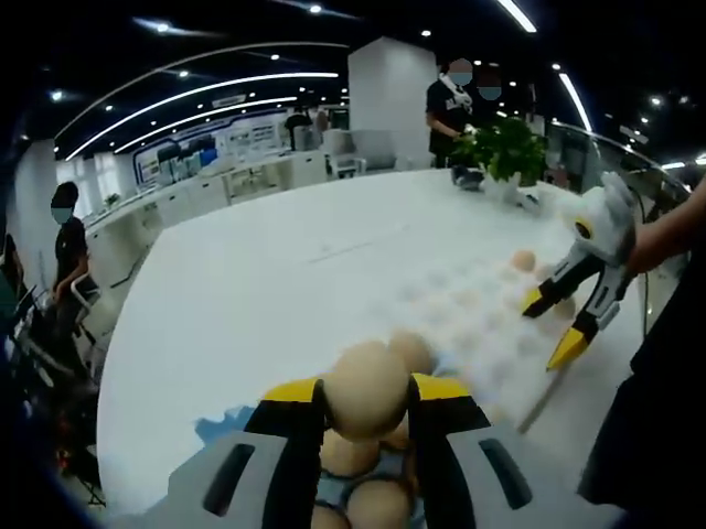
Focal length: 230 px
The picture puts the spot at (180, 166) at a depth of 355.5 cm.
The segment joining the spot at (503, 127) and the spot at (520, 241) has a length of 47.5 cm.
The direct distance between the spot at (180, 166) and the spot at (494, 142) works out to 551.3 cm.
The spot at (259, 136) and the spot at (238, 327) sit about 542.1 cm from each other.
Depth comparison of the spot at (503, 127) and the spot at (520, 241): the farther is the spot at (503, 127).
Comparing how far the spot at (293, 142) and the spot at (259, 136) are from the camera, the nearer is the spot at (293, 142).
